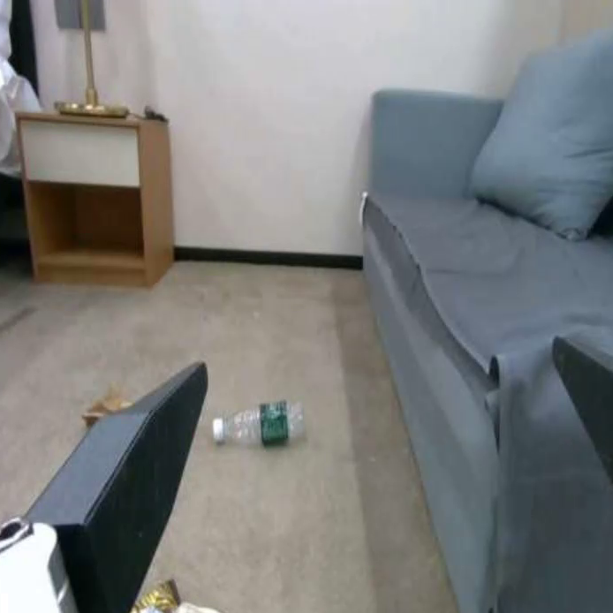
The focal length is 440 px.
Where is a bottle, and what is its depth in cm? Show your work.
Pixel: (268, 425)
Endpoints: (213, 432), (302, 420)
Apparent span = √((302 - 213)² + (432 - 420)²) = 90 px
Physical span ≈ 17.7 cm
Distance from the camera = focal length · physical span / apparent span = 440 · 17.7 / 90 = 86.5 cm
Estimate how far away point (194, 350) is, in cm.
120.4
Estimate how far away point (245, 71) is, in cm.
173.5
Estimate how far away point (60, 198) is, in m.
1.656
